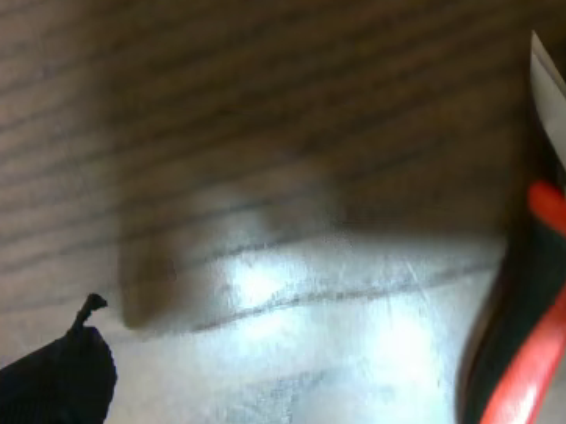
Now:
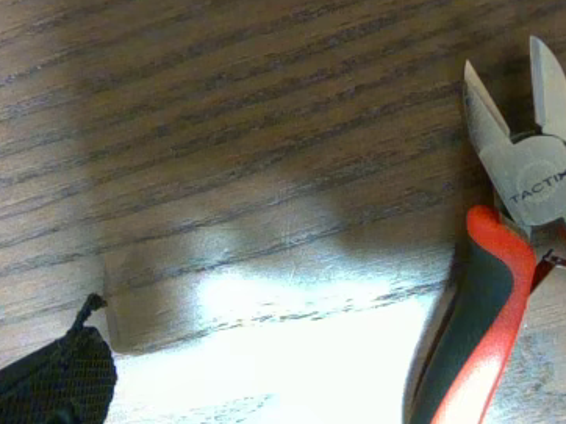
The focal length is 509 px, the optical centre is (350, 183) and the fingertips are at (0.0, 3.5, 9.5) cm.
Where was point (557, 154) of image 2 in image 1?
out of view
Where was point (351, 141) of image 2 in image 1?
[412, 119]
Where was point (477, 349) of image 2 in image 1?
[534, 332]
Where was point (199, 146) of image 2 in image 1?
[251, 128]
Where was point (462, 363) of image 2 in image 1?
[517, 347]
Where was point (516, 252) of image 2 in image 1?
out of view
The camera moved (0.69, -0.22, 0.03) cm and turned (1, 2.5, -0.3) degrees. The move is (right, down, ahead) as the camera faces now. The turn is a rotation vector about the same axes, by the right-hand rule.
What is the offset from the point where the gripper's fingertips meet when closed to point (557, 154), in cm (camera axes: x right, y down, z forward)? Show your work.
Same point in image 1: out of view, so can't triangulate
Depth ≈ 7.9 cm
Right of the camera = (x - centre x) × depth / focal length = (557 - 350) × 7.9 / 509 = 3.2 cm
Down from the camera = (y - centre y) × depth / focal length = (154 - 183) × 7.9 / 509 = -0.5 cm
Offset = (right, down, depth) - fingertips = (3.2, -0.5, 7.9) - (0.0, 3.5, 9.5) = (3.2, -4.0, -1.6) cm
Between the fingers? no
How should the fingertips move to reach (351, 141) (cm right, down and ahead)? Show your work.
Same point in image 1: (412, 119)
Lens distortion: small
With the camera's turn undone = (412, 119) rotated by (-1, -2.5, 0.3) degrees = (390, 129)
Shift in x = 390 - 351 = 39 px
Pixels from centre = 390 - 350 = 40 px
Depth = (focal length × move right - pixels from centre × move ahead) / shift = (509 × 0.69 - 40 × 0.03) / 39 = (351.21 - 1.2) / 39 = 350.01 / 39 = 9.0 cm
Right of the camera = (x - centre x) × depth / focal length = (351 - 350) × 9.0 / 509 = 0.0 cm
Down from the camera = (y - centre y) × depth / focal length = (141 - 183) × 9.0 / 509 = -0.7 cm
Offset = (right, down, depth) - fingertips = (0.0, -0.7, 9.0) - (0.0, 3.5, 9.5) = (0.0, -4.2, -0.5) cm
Between the fingers? no
